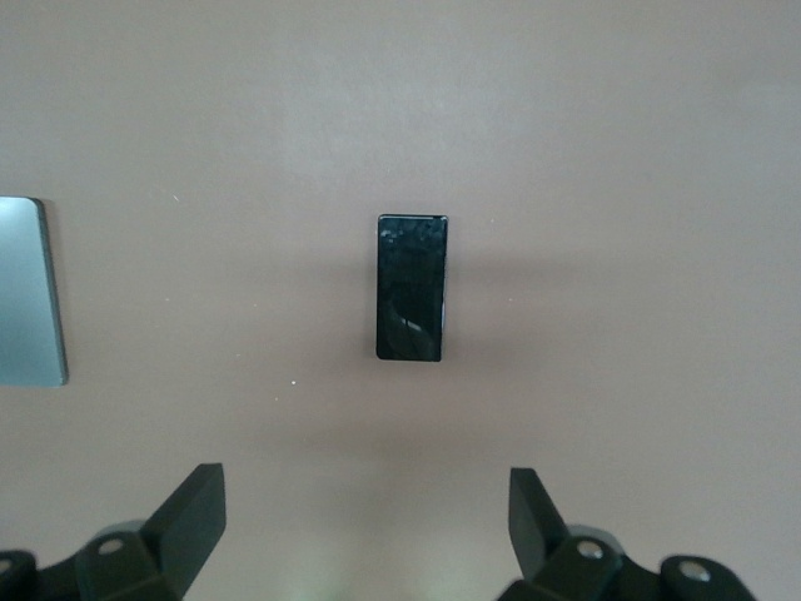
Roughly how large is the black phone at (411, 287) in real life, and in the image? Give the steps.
Real size ≈ 15.4 cm
Endpoints: (410, 359), (413, 215)
Size in the image = √((413 − 410)² + (359 − 215)²) = 144 px
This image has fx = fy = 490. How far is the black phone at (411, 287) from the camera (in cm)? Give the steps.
Distance = focal length × real size / size in the image = 490 × 15.4 / 144 = 52.4 cm
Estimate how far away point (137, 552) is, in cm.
10.7
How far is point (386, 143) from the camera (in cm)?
48.4
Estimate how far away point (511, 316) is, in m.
0.524
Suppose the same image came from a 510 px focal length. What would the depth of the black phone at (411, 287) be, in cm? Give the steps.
Distance = focal length × real size / size in the image = 510 × 15.4 / 144 = 54.5 cm
